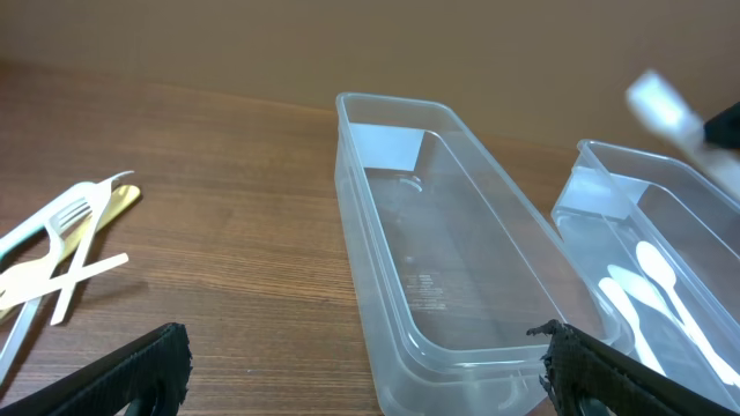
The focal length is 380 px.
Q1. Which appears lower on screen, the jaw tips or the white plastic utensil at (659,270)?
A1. The jaw tips

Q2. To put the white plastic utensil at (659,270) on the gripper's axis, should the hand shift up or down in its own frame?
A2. Down

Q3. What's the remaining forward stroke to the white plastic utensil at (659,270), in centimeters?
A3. 25.6 centimeters

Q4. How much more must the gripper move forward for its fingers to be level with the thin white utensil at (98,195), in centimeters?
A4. 22.8 centimeters

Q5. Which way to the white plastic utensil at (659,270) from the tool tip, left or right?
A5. Right

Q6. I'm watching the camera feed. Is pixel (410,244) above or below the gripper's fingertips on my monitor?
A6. Above

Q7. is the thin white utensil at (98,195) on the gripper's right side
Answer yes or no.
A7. No

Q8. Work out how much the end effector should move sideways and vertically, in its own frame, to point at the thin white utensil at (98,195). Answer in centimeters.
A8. Left 23.9 centimeters, down 6.1 centimeters

